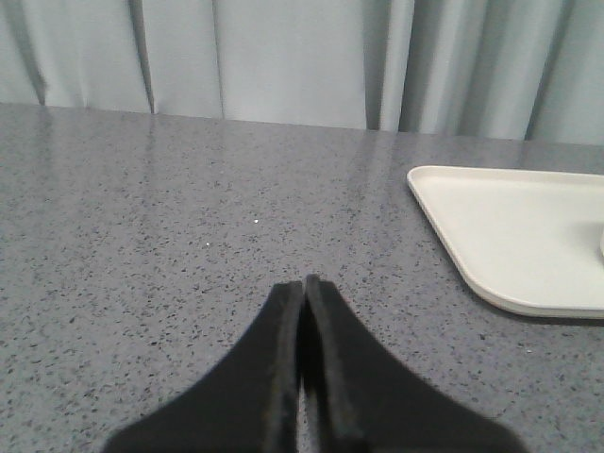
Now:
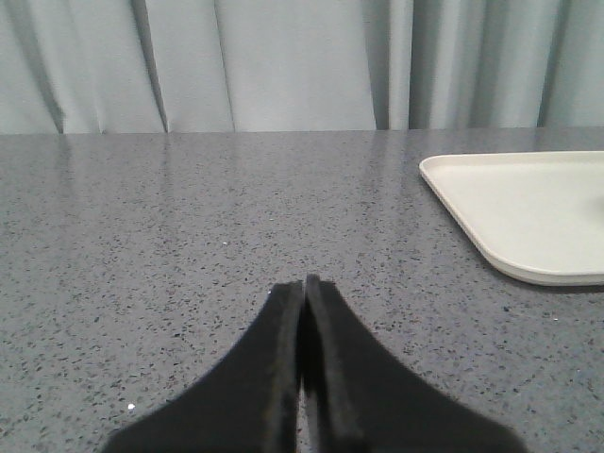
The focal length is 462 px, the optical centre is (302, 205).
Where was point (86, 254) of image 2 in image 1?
[63, 245]
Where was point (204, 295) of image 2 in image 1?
[183, 301]
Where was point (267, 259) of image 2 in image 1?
[249, 265]
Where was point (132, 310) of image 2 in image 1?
[109, 313]
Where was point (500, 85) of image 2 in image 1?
[492, 95]
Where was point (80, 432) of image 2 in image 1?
[51, 444]
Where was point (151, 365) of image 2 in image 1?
[126, 375]
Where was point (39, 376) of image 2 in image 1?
[10, 379]
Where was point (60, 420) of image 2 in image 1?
[31, 429]
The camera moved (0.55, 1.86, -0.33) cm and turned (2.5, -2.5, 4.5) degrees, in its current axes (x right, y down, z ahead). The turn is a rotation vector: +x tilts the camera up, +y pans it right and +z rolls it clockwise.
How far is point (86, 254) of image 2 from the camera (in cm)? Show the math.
Match in image 1: (63, 245)
Lens distortion: small
Corrected for the turn = (63, 245) rotated by (-2.5, 2.5, -4.5) degrees = (91, 282)
Parallax in y = 282 - 254 = 28 px
Pixels from centre = 282 - 205 = 77 px
Depth = (focal length · move down - pixels from centre · move ahead) / parallax = (462 · 1.86 - 77 · (-0.33)) / 28 = (859.32 - (-25.41)) / 28 = 884.73 / 28 = 31.6 cm
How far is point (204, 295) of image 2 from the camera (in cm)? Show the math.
Match in image 1: (183, 301)
Lens distortion: small
Corrected for the turn = (183, 301) rotated by (-2.5, 2.5, -4.5) degrees = (212, 329)
Parallax in y = 329 - 295 = 34 px
Pixels from centre = 329 - 205 = 124 px
Depth = (focal length · move down - pixels from centre · move ahead) / parallax = (462 · 1.86 - 124 · (-0.33)) / 34 = (859.32 - (-40.92)) / 34 = 900.24 / 34 = 26.5 cm
